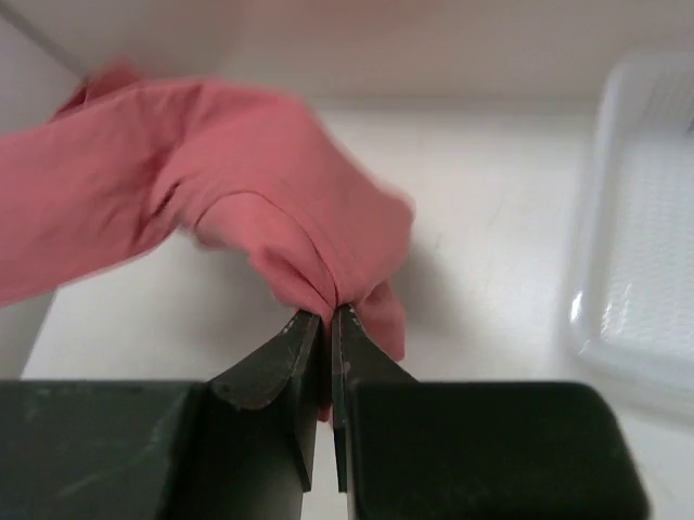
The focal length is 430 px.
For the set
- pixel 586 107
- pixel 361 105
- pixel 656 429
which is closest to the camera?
pixel 656 429

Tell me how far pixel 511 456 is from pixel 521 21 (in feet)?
1.759

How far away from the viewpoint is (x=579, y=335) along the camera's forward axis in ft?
1.522

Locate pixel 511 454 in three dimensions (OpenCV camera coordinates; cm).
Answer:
(1.2, 1.4, 3.0)

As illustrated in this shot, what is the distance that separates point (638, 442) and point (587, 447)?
50.0 cm

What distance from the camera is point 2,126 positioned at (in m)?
0.730

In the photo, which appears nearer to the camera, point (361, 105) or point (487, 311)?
point (487, 311)

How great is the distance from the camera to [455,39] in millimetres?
505

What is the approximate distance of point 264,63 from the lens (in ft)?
2.150

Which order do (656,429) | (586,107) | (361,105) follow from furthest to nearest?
(361,105), (586,107), (656,429)

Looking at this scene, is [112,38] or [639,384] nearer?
[639,384]

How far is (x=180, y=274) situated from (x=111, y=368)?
19.8 centimetres

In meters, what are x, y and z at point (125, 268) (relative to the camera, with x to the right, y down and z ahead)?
(-0.402, 0.003, 0.763)

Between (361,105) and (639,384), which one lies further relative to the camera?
(361,105)

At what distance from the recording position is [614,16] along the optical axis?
1.382 ft

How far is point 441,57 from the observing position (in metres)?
0.544

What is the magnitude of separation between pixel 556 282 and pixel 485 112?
25.1 cm

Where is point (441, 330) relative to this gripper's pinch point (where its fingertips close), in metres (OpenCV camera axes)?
(0.123, 0.063, 0.377)

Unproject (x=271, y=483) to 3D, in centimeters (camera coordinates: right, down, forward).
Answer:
(-1.2, 3.3, 6.4)

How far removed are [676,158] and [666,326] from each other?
0.613ft

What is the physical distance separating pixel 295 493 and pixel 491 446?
0.200 ft

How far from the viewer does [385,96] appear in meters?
0.647

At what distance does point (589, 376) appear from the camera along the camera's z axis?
0.450 meters

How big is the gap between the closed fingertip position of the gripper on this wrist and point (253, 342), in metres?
0.494

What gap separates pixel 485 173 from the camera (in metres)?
0.554

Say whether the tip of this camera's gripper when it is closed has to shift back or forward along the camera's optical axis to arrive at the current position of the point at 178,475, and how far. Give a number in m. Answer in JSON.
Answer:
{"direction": "back", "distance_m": 0.117}

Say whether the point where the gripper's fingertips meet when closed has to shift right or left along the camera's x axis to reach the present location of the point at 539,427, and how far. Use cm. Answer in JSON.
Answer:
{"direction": "right", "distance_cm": 2.1}
